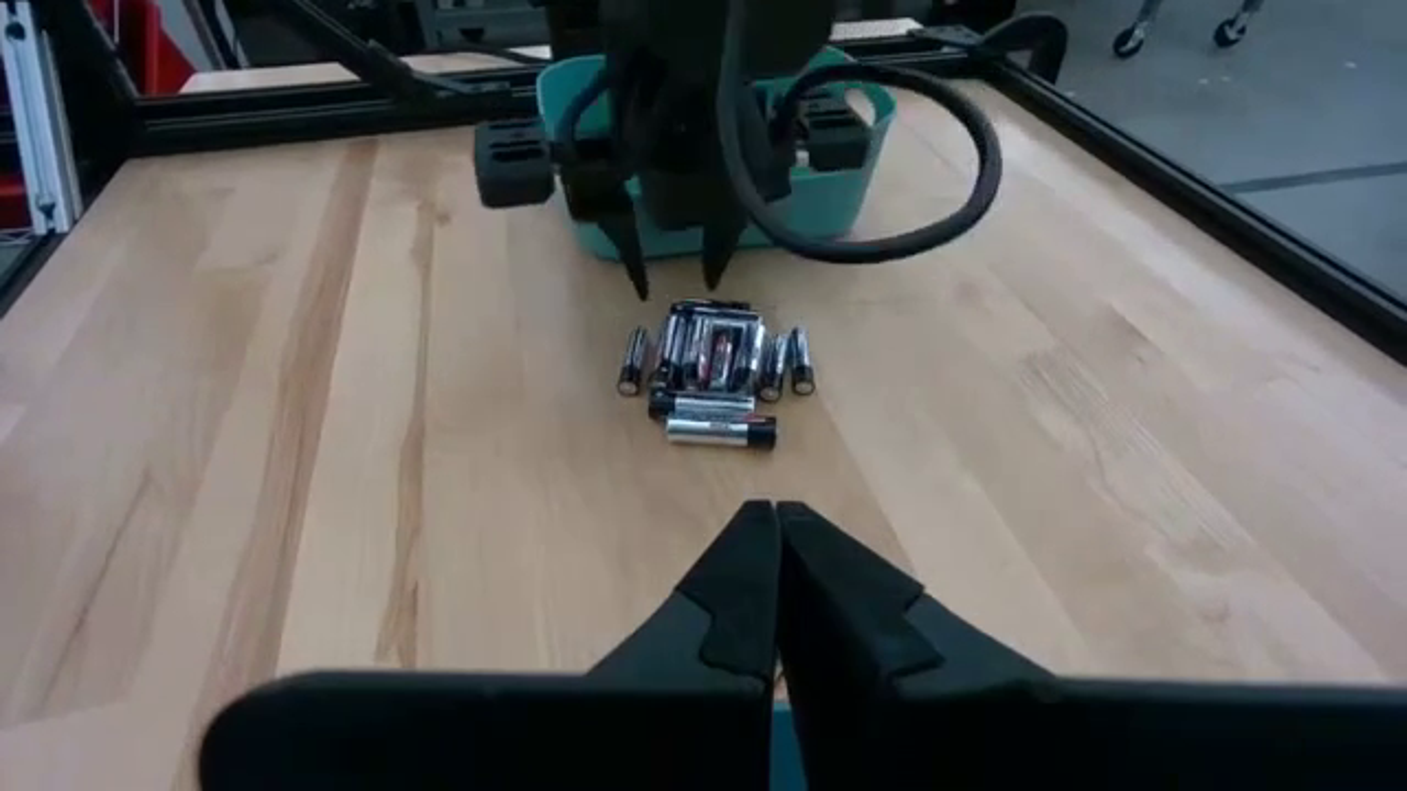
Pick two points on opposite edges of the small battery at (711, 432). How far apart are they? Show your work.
True size ~ 4.8 cm
Edges: (667, 432), (774, 432)
Size in the image = 774 - 667 = 107 px
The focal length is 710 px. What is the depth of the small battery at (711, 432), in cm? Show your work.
Depth = focal length * true size / size in the image = 710 * 4.8 / 107 = 31.9 cm
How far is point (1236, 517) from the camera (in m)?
0.294
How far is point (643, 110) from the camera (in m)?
0.282
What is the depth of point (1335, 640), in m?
0.255
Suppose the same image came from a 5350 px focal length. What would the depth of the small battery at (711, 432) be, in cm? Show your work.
Depth = focal length * true size / size in the image = 5350 * 4.8 / 107 = 240.0 cm
